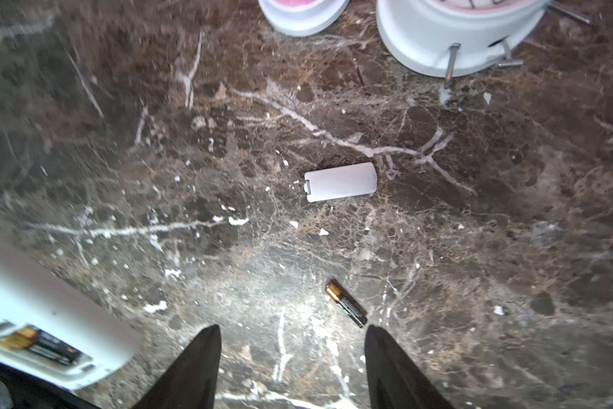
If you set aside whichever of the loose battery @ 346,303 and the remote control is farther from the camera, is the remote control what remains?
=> yes
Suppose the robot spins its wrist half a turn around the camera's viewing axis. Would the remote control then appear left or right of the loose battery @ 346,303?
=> right
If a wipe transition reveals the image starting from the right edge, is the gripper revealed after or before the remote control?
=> before
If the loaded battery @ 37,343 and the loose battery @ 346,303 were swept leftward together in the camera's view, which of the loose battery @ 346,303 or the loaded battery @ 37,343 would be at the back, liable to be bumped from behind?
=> the loose battery
